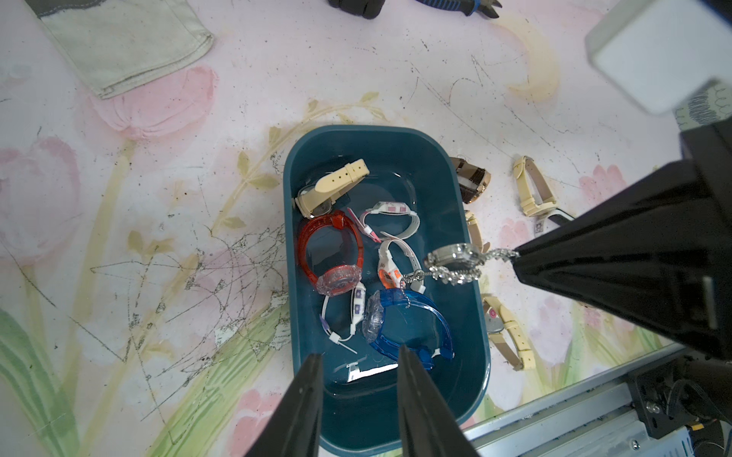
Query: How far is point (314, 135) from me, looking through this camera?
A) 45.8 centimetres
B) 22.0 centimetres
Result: B
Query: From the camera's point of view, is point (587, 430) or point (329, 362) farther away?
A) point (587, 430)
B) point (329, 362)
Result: A
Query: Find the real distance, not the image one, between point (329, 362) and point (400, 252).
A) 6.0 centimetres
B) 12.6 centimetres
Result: B
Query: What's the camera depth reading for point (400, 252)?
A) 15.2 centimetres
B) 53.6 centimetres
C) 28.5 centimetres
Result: C
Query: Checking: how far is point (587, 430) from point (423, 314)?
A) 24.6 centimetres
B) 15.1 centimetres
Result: A
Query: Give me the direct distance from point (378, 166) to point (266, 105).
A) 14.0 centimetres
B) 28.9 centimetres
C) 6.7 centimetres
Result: A
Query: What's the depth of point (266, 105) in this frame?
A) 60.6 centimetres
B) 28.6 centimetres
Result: B
